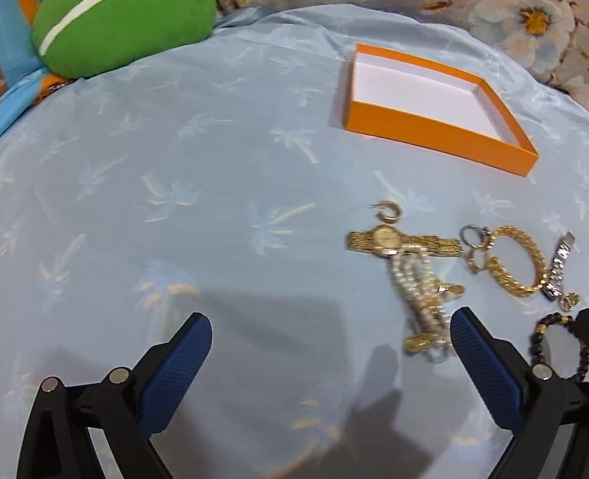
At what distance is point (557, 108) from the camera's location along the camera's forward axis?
323mm

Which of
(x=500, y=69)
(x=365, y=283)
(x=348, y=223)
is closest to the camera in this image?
(x=365, y=283)

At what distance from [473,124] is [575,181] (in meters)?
0.172

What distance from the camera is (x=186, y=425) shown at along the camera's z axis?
108 millimetres

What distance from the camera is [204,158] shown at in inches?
8.43

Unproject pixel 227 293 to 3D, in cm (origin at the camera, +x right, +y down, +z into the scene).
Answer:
(-3.6, 2.8, 15.0)

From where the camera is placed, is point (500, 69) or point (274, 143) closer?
point (274, 143)

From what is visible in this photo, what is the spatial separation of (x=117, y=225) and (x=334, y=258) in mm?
144

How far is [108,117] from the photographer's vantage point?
9.92 inches

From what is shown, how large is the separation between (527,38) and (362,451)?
2.148ft

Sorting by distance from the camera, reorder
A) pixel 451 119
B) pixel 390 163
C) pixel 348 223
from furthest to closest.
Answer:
pixel 451 119
pixel 390 163
pixel 348 223

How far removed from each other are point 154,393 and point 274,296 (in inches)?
3.49

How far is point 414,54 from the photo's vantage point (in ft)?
1.212

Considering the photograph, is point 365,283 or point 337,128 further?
point 337,128

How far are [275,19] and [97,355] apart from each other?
1.823 feet

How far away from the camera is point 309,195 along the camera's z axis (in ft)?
0.644

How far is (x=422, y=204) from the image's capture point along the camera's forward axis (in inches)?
7.84

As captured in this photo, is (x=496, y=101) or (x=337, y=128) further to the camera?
(x=496, y=101)

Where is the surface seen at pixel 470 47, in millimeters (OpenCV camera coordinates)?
(278, -314, 336)

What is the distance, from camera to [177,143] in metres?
0.225

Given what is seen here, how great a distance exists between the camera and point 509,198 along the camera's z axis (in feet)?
0.697

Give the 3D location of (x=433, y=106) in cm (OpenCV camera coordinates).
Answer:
(16.7, -16.3, 30.1)

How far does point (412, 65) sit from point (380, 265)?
0.343 metres
